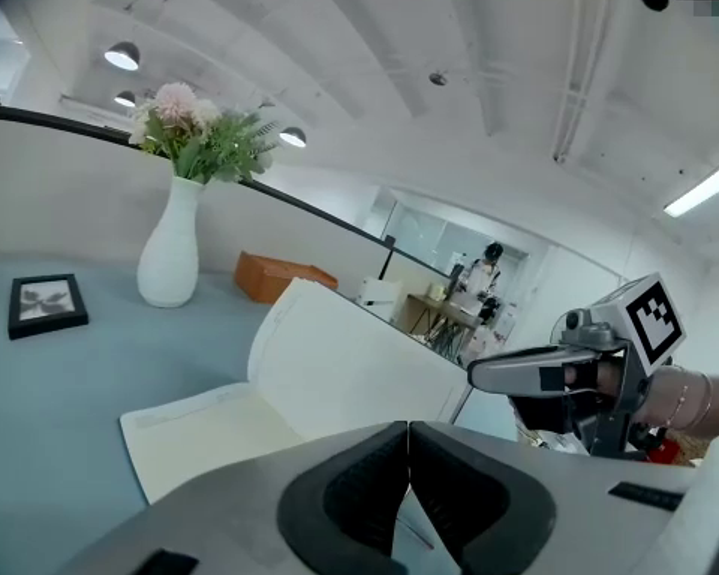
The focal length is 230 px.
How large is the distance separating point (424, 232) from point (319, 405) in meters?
4.716

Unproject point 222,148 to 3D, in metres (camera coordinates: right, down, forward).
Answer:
(-0.206, -0.203, 0.296)

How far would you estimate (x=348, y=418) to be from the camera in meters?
0.193

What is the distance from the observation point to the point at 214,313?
385mm

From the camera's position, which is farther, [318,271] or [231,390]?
[318,271]

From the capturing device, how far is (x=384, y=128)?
4.041 meters

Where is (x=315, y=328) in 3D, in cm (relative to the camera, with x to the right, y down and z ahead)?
(-4.6, 4.2, 23.3)

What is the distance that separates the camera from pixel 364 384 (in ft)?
0.650

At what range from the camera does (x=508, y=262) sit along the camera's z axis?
136.52 inches

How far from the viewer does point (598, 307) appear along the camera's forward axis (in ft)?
0.440

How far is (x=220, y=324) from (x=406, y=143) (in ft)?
14.736

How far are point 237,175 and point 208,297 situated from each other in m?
0.235

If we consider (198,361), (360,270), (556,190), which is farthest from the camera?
(556,190)

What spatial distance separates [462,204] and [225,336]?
3.689 metres

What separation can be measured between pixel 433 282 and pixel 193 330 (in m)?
2.119

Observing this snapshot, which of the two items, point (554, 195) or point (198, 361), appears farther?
point (554, 195)

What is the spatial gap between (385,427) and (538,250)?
418.2cm

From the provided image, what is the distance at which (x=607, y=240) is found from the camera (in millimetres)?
2011

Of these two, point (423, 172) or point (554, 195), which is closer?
point (554, 195)

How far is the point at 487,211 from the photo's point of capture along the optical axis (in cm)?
303.0

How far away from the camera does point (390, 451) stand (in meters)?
0.078

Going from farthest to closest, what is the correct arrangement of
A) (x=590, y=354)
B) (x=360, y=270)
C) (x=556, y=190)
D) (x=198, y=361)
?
(x=556, y=190) > (x=360, y=270) > (x=198, y=361) > (x=590, y=354)

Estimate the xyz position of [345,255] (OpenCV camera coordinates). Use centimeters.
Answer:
(-6.3, -14.2, 100.5)
